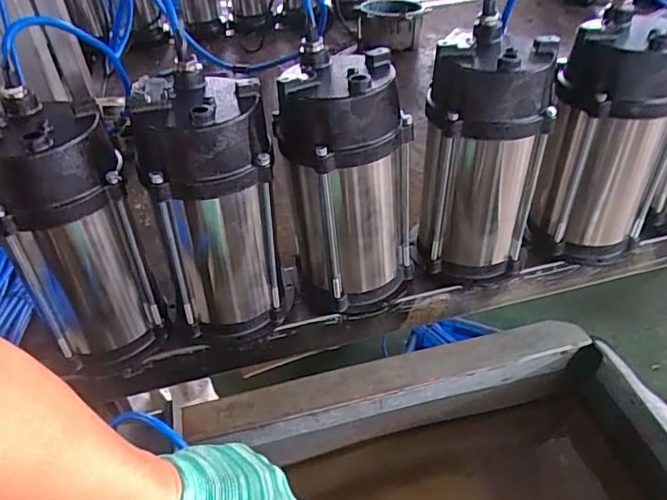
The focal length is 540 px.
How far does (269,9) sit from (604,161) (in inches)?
34.88

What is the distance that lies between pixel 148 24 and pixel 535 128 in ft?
3.225

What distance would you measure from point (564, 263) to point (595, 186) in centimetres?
9.9

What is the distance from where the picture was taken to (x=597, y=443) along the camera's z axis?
1.905 ft

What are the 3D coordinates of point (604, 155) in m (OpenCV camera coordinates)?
(0.291, -0.102, 0.580)

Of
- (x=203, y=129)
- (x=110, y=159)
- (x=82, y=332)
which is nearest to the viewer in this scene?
(x=203, y=129)

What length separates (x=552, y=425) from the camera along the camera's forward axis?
0.626 m

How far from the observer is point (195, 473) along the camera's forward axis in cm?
39.8

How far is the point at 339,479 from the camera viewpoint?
608mm

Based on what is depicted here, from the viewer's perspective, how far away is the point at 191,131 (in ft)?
1.406

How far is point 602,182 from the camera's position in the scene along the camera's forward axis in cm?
60.0

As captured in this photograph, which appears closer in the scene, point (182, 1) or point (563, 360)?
point (563, 360)

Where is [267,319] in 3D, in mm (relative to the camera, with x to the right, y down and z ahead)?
(-73, 77, 591)

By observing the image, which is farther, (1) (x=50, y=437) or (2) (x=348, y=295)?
(2) (x=348, y=295)

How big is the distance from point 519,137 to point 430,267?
7.20 inches

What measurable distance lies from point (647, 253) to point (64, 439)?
67.2 centimetres

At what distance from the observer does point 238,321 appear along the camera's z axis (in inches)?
22.85

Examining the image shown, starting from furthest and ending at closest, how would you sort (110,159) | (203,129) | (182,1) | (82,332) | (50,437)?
1. (182,1)
2. (82,332)
3. (110,159)
4. (203,129)
5. (50,437)

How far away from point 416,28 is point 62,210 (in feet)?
2.994

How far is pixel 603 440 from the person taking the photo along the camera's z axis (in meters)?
0.578

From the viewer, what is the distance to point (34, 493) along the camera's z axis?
0.285 m

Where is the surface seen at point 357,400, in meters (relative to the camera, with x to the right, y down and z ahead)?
(0.023, 0.149, 0.533)
